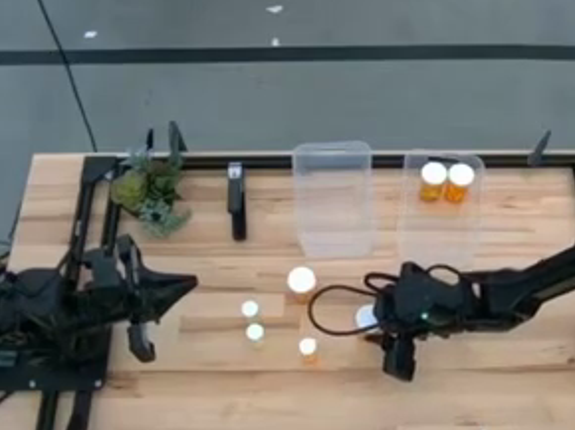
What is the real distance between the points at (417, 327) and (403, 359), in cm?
5.1
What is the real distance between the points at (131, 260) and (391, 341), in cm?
39.9
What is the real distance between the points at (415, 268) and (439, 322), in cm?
14.3
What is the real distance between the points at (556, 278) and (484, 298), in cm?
11.1
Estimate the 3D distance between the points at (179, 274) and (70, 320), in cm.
15.2
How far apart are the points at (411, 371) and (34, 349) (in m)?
0.544
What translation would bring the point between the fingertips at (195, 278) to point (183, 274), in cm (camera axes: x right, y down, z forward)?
-1.5, -0.6, -0.5
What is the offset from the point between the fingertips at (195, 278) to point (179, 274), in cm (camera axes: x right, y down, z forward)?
-2.1, -0.6, -0.5
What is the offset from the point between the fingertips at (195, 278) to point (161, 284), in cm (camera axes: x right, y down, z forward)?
-4.8, 0.8, 0.3
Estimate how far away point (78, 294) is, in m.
0.844
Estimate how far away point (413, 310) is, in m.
0.837
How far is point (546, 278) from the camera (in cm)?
77.9
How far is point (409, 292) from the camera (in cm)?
85.3
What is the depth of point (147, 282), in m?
0.871
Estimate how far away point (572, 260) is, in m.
0.752
